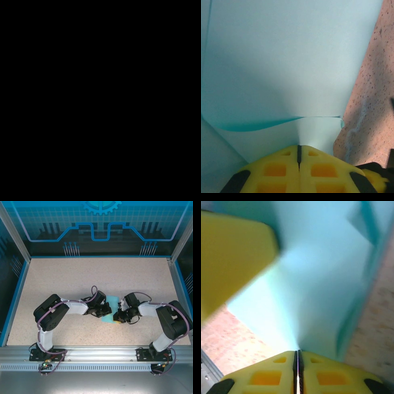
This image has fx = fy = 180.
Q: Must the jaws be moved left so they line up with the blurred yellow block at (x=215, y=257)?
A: Yes.
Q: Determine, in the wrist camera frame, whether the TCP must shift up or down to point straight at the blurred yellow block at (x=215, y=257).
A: Up.
